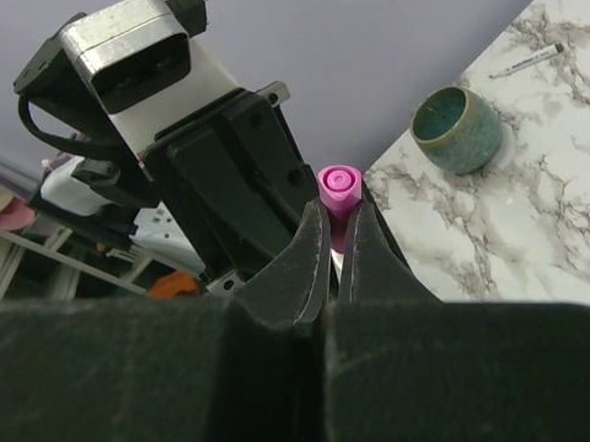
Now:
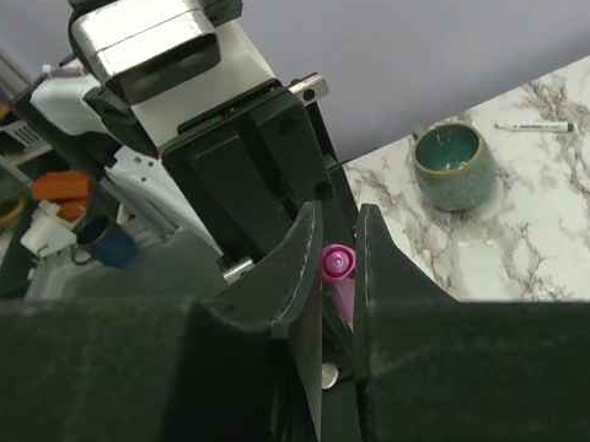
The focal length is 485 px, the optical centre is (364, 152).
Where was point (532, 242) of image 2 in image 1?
[552, 171]
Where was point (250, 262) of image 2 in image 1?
moved
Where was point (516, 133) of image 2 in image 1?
[512, 75]
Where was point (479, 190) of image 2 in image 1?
[485, 142]
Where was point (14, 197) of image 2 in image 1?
hidden
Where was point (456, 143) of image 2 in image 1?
[450, 106]
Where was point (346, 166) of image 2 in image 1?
[370, 170]
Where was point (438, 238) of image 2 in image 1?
[465, 203]
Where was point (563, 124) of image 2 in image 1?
[551, 48]
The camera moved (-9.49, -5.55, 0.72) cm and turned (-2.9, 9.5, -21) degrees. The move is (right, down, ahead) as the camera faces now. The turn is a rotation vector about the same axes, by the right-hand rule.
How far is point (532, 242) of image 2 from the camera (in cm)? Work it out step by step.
Match in image 1: (552, 171)
Lens distortion: small
Without the rotation = (552, 171) rotated by (2.9, -9.5, 21) degrees = (452, 195)
Shift in x = 452 − 532 = -80 px
Pixels from centre = 452 − 364 = 88 px
Depth = (focal length × move right − pixels from centre × move ahead) / shift = (485 × (-9.49) − 88 × 0.72) / (-80) = (-4602.65 − 63.36) / (-80) = -4666.01 / (-80) = 58.3 cm
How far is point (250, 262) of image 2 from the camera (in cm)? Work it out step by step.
Match in image 1: it moved, so can't triangulate
Depth ≈ 23.6 cm
